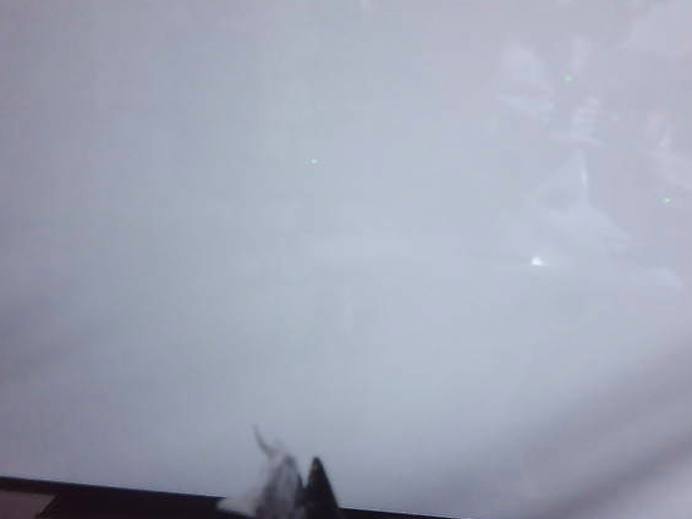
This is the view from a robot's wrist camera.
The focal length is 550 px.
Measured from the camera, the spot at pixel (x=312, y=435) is 50.0 cm away.
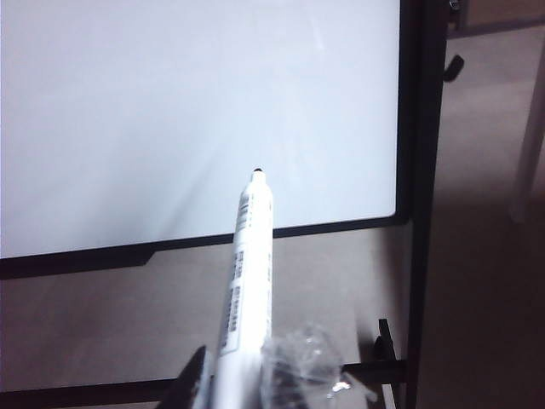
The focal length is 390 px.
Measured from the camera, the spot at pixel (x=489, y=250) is 130.3 cm away.
